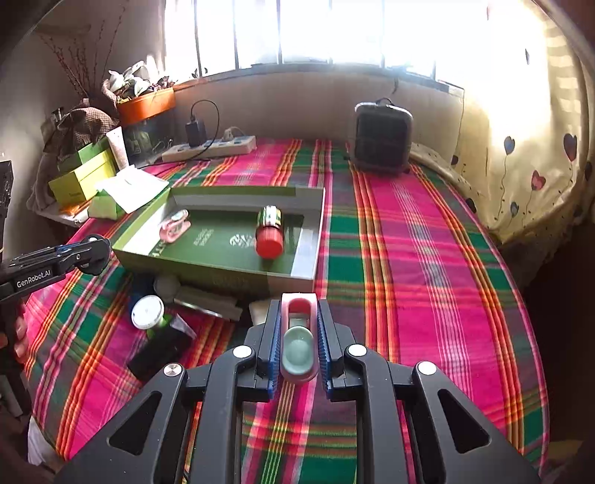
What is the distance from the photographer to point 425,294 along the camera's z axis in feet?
0.663

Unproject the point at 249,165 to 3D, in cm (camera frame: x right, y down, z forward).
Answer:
(-9.5, -17.4, 44.2)

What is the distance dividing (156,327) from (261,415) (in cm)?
10.7

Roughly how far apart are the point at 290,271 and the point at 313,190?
115 millimetres

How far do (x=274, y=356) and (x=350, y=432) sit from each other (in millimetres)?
111

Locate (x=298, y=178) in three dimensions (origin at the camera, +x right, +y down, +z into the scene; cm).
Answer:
(0.3, -12.5, 38.6)

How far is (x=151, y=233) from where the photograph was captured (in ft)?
0.928

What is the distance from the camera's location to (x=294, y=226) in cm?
28.1

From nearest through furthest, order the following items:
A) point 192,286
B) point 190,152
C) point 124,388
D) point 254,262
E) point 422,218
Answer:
1. point 124,388
2. point 192,286
3. point 254,262
4. point 422,218
5. point 190,152

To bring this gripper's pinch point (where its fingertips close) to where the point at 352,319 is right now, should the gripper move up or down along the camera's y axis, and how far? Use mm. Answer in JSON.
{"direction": "down", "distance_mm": 24}

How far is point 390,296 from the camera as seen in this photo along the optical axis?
0.670ft

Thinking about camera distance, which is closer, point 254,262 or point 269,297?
point 269,297

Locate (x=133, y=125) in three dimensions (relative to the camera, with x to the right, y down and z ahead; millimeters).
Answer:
(-500, -381, 491)

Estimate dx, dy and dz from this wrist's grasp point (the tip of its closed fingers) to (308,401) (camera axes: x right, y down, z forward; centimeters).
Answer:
(0.8, 7.3, 1.0)

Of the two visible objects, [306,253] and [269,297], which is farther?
[306,253]

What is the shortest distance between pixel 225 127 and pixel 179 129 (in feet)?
0.643

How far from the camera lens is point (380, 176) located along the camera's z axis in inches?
15.59

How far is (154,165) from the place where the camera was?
20.62 inches

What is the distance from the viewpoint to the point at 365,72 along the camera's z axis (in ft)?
1.441

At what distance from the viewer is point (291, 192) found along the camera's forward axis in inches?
11.51

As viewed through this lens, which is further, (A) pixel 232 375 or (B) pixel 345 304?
(B) pixel 345 304

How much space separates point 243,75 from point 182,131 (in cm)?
30.4

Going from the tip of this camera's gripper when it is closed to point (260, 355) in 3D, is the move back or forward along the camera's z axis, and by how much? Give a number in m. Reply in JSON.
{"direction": "back", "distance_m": 0.056}

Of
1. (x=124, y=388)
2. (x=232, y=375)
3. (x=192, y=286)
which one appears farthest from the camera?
(x=192, y=286)

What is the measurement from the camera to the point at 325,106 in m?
0.526

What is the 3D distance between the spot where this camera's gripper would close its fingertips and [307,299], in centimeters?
2.3

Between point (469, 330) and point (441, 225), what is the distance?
0.171 meters
